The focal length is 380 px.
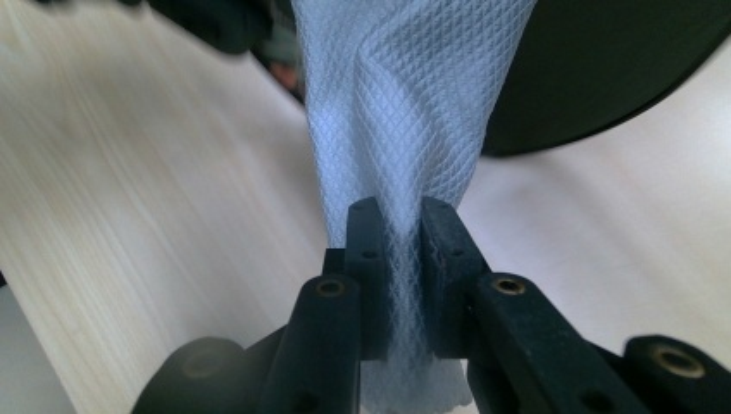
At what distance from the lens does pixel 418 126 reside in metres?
0.091

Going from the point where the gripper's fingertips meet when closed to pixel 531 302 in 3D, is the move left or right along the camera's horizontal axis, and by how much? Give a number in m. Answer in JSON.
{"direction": "right", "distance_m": 0.018}

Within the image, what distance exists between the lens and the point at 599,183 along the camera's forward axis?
21.5cm

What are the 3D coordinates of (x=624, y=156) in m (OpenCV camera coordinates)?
(0.152, -0.030, 0.218)

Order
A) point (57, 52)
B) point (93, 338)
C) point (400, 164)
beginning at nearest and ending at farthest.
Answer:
1. point (400, 164)
2. point (93, 338)
3. point (57, 52)

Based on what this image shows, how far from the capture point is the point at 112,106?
0.753ft

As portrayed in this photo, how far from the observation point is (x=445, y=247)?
0.246ft

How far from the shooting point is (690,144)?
0.219 meters

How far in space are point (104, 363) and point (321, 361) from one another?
20.9 centimetres

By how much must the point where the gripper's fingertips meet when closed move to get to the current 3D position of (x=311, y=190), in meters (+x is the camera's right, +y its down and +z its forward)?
(-0.040, -0.016, 0.104)

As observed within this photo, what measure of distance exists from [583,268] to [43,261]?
0.991 ft

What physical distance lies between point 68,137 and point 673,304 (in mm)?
360

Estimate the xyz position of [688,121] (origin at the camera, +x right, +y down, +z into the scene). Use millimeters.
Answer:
(193, -51, 222)

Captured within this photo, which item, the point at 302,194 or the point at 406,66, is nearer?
the point at 406,66

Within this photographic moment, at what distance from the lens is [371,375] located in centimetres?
9.1

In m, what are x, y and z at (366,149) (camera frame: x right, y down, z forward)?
(0.000, -0.014, 0.095)

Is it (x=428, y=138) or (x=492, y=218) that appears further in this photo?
(x=492, y=218)

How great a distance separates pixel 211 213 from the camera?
0.215m

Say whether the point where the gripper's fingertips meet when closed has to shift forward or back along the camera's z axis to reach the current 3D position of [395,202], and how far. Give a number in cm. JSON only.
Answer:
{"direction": "back", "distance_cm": 2.4}

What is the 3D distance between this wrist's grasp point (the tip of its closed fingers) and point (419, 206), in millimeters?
24

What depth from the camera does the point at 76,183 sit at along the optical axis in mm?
219

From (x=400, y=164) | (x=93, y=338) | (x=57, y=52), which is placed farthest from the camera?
(x=57, y=52)

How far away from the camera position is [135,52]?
9.32 inches

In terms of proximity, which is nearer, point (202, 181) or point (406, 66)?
point (406, 66)

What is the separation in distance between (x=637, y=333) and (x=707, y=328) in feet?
0.122

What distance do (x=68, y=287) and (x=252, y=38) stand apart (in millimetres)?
174

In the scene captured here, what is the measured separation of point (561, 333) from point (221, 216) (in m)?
0.196
